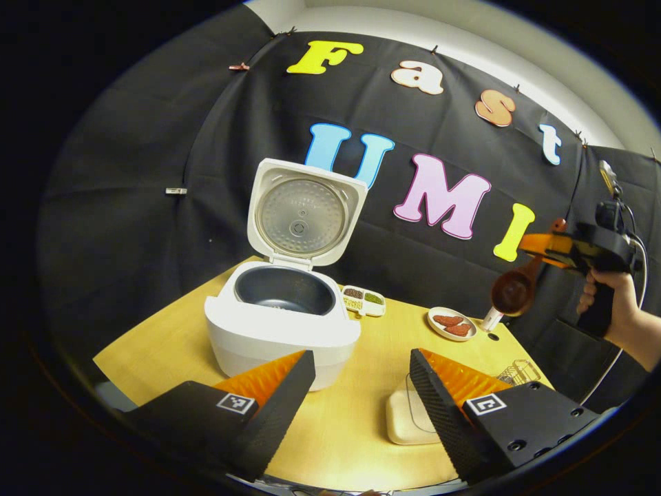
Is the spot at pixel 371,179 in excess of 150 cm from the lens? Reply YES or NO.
NO

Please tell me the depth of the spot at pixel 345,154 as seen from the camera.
75.3 cm

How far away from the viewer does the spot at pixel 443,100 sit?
61.0 cm

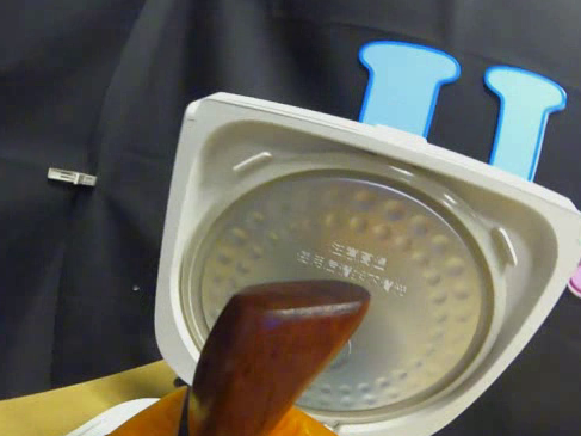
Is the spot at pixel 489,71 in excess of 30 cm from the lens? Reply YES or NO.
YES

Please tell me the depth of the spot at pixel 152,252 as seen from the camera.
78.2 cm

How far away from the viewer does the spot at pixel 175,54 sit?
74.7 cm

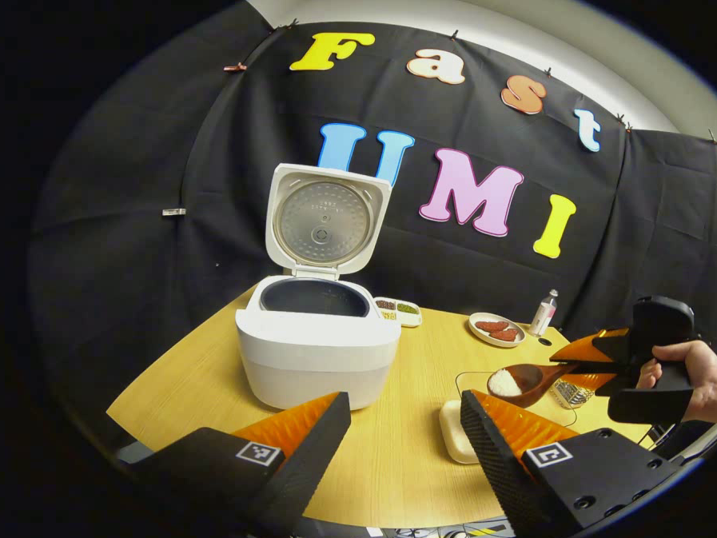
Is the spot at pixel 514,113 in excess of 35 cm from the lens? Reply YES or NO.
YES

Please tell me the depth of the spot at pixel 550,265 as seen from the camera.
82.4 cm

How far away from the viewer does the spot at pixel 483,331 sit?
71.8 cm

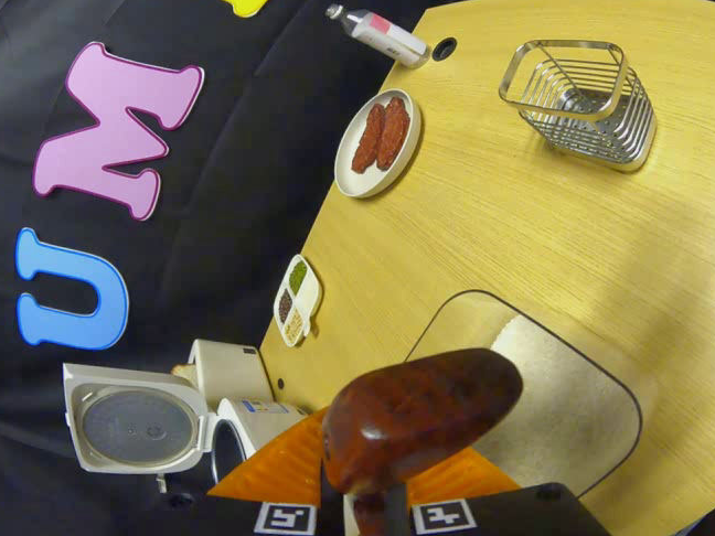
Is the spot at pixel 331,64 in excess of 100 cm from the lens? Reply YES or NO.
NO

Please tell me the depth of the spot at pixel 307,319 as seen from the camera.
60.1 cm

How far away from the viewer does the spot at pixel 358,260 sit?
54.8 cm

